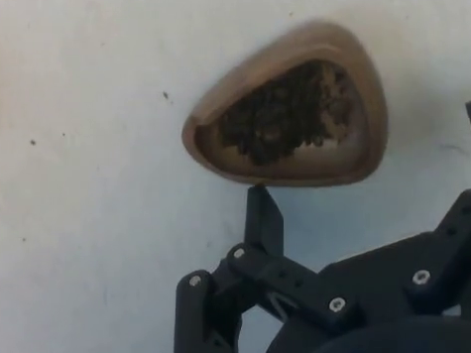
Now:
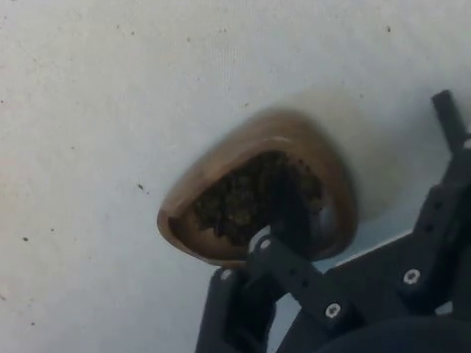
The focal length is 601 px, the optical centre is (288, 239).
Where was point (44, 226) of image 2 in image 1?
[55, 129]
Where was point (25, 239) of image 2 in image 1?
[32, 142]
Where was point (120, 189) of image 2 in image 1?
[144, 96]
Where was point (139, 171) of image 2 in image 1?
[167, 77]
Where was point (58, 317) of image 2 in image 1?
[52, 234]
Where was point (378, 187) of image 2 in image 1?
[407, 120]
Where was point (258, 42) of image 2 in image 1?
out of view
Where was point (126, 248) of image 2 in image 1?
[138, 163]
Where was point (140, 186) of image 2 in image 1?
[165, 95]
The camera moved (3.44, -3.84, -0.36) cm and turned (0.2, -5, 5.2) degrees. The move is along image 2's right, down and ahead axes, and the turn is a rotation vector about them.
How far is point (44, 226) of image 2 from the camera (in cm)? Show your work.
Match in image 1: (55, 129)
Lens distortion: small
Without the rotation = (55, 129) rotated by (-0.2, 5, -5.2) degrees = (105, 153)
Parallax in y = 153 − 226 = -73 px
Pixels from centre = 153 − 239 = -86 px
Depth = (focal length × move down − pixels from centre × move ahead) ÷ parallax = (601 × (-3.84) − (-86) × (-0.36)) ÷ (-73) = (-2307.84 − 30.96) ÷ (-73) = -2338.8 ÷ (-73) = 32.0 cm
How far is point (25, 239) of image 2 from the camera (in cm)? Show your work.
Match in image 1: (32, 142)
Lens distortion: small
Without the rotation = (32, 142) rotated by (-0.2, 5, -5.2) degrees = (85, 168)
Parallax in y = 168 − 239 = -71 px
Pixels from centre = 168 − 239 = -71 px
Depth = (focal length × move down − pixels from centre × move ahead) ÷ parallax = (601 × (-3.84) − (-71) × (-0.36)) ÷ (-71) = (-2307.84 − 25.56) ÷ (-71) = -2333.4 ÷ (-71) = 32.9 cm
